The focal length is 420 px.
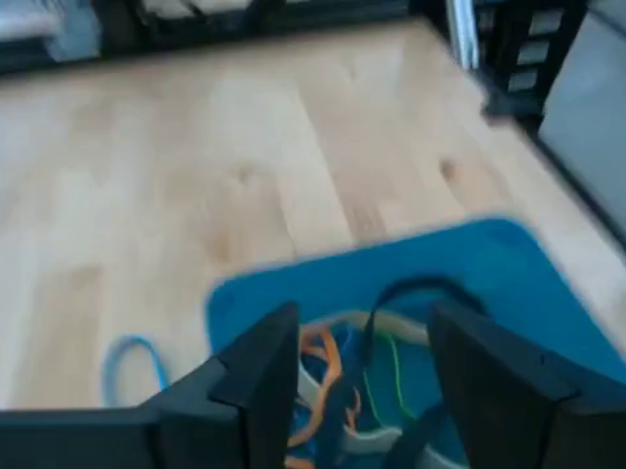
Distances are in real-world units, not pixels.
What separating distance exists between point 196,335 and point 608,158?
1.781m

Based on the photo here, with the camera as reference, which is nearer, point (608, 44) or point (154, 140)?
point (154, 140)

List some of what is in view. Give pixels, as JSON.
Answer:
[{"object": "bin", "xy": [424, 325]}]

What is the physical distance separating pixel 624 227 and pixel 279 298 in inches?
11.06

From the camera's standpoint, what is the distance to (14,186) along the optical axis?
1.222ft

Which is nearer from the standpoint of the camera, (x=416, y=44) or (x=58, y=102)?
(x=58, y=102)

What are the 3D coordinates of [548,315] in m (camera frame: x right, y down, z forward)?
(0.128, 0.044, 0.224)

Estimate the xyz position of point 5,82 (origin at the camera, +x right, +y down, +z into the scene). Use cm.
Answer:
(-34.3, -17.0, 47.7)

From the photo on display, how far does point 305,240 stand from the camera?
327 mm

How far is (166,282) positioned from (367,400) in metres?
0.163

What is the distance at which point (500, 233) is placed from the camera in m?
0.250

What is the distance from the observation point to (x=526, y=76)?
0.628 meters

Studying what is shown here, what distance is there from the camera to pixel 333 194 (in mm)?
356

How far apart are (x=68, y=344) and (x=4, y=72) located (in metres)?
0.369

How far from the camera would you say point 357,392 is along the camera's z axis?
24.7 cm

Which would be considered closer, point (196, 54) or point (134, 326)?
point (134, 326)

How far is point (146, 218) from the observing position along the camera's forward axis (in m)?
0.346

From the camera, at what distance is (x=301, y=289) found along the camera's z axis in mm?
244
